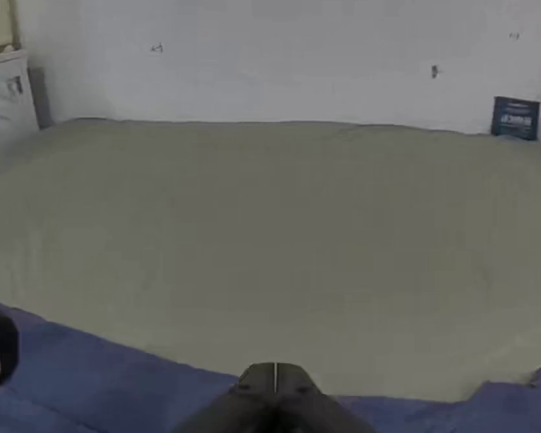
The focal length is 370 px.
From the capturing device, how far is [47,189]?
736 millimetres

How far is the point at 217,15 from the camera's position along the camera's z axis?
3.699 feet

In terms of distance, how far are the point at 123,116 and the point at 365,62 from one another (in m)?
0.965

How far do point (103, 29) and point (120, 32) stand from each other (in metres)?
0.087

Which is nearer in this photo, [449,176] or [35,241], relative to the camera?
[35,241]

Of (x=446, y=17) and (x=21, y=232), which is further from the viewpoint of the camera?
(x=446, y=17)

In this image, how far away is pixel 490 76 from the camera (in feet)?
3.293

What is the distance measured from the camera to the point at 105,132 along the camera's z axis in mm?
1164

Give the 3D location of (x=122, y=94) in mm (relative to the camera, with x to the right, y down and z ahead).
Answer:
(-596, -487, 1349)

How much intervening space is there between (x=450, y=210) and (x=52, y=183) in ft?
2.768

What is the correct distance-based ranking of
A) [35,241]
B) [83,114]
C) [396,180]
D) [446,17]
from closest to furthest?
[35,241] → [396,180] → [446,17] → [83,114]

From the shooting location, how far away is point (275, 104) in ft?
4.028

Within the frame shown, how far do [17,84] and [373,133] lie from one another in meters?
1.374

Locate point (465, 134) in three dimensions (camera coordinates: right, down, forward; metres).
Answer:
(0.659, -0.276, 1.111)

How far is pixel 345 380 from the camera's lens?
0.318 m

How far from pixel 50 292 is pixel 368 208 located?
19.91 inches

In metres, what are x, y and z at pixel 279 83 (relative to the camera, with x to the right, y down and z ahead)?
(0.030, -0.449, 1.192)

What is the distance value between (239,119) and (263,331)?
1.027 meters

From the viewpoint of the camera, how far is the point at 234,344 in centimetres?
36.4

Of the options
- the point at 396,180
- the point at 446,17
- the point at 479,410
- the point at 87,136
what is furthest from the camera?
the point at 87,136

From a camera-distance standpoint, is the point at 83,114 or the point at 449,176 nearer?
the point at 449,176

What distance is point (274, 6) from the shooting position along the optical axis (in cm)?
107.4

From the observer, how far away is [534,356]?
30.9cm
